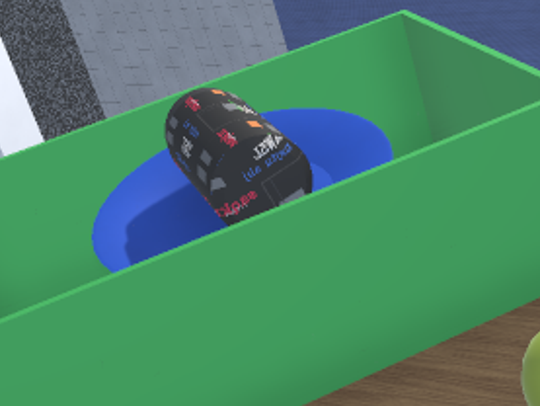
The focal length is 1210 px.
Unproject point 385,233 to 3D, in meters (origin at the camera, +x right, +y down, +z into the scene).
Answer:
(0.065, 0.017, 0.682)

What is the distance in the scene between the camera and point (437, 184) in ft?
2.240

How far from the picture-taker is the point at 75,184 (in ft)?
2.913

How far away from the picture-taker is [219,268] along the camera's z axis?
0.659m

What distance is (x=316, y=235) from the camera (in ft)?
2.198

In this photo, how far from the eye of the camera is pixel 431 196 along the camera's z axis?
0.684 m

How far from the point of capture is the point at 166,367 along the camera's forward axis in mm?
668

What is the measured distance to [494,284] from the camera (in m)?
0.716

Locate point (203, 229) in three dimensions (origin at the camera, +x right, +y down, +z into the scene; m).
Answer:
(-0.042, 0.017, 0.786)

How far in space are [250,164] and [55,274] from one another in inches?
10.15

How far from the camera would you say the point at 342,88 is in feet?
3.036
